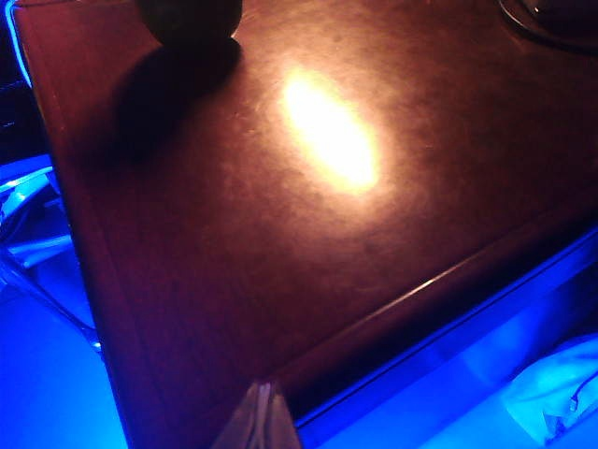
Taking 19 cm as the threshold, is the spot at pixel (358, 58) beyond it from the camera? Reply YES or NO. YES
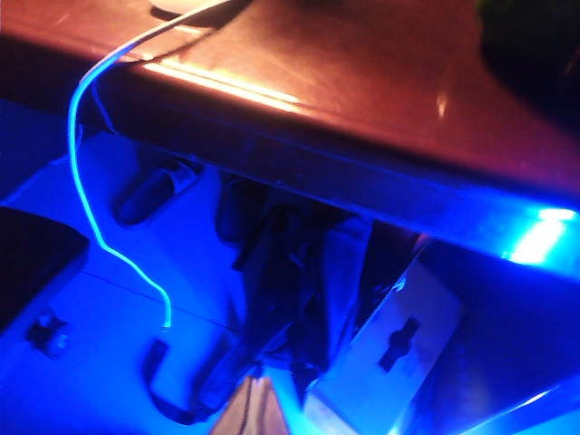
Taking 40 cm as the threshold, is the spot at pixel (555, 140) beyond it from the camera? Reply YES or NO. NO
